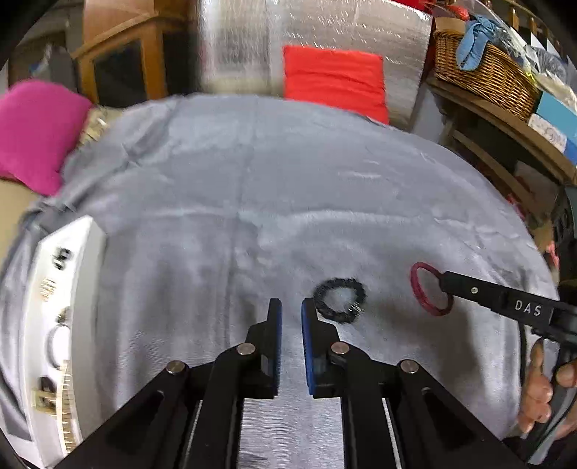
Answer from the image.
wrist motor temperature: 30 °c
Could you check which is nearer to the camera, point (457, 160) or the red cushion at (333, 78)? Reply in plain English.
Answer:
It looks like point (457, 160) is nearer.
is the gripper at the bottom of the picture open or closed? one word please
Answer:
open
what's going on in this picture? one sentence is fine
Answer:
a black two-jawed gripper reaches over a surface covered in grey cloth with a black beaded bracelet on it, while a hand at the right holds another black tool near a red curved band, with a white tray and some cushions around the edges.
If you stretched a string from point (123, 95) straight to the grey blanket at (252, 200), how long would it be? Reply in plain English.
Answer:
84.6 cm
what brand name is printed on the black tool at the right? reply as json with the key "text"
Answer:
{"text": "Manfrotto"}
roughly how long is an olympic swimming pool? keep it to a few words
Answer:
50 metres long
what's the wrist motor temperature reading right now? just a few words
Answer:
30 °c
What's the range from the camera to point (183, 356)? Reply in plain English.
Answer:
It's 16.6 cm away.
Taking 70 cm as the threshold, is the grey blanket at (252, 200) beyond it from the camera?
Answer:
No.
